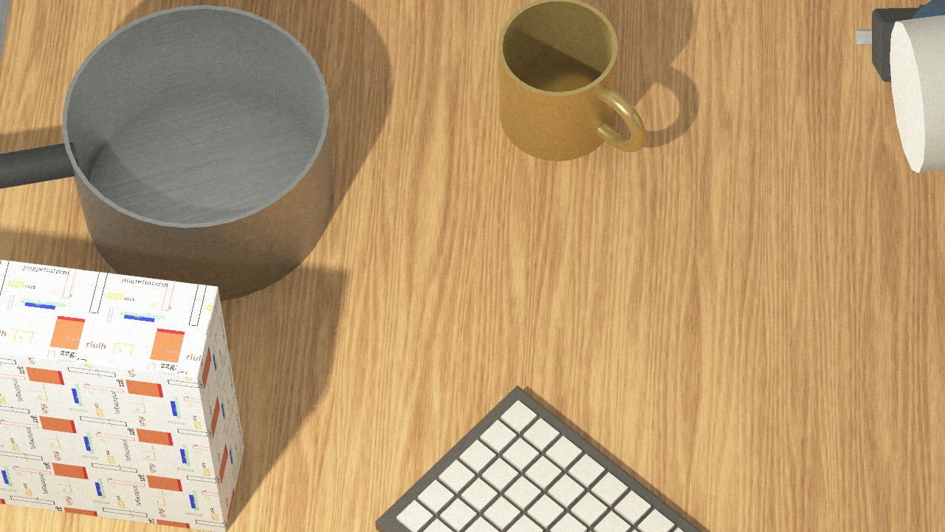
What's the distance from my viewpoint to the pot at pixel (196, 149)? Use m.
2.25
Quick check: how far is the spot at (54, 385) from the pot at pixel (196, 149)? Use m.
0.32
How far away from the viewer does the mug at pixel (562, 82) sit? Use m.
2.27
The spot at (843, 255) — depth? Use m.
2.20
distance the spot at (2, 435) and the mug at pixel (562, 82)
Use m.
0.47
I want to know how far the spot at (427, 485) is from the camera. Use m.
2.10
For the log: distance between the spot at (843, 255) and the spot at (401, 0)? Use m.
0.36
